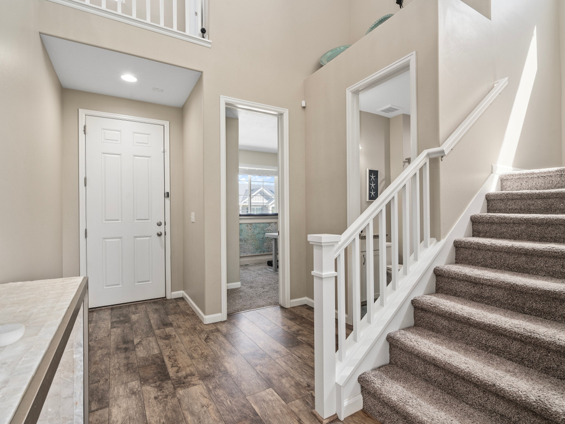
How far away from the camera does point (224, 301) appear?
3.05 metres

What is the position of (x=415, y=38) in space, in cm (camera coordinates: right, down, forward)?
(101, -131, 223)

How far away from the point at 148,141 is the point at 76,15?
144 cm

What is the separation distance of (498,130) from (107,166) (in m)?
4.01

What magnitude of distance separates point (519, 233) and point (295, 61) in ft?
9.29

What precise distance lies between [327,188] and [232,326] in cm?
168

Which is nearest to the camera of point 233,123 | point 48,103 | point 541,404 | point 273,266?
point 541,404

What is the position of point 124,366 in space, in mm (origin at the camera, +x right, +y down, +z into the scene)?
(-1140, 1118, 2185)

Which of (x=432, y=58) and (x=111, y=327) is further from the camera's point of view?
(x=111, y=327)

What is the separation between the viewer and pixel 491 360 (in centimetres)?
143

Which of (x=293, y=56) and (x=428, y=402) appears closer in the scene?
(x=428, y=402)

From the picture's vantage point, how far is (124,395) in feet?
6.06

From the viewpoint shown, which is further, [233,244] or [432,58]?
[233,244]

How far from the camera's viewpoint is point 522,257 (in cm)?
178

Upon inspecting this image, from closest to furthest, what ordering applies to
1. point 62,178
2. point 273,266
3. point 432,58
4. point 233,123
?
1. point 432,58
2. point 62,178
3. point 233,123
4. point 273,266

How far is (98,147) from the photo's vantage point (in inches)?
138

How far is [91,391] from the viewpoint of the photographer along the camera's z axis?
1876 millimetres

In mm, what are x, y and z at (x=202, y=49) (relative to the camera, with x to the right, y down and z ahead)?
(-791, -1609, 2972)

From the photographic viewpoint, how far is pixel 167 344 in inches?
99.8

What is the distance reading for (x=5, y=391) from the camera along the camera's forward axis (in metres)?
0.52

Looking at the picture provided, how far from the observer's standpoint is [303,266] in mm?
3462

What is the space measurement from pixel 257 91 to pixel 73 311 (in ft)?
9.19

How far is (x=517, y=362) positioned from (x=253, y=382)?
1.46 metres
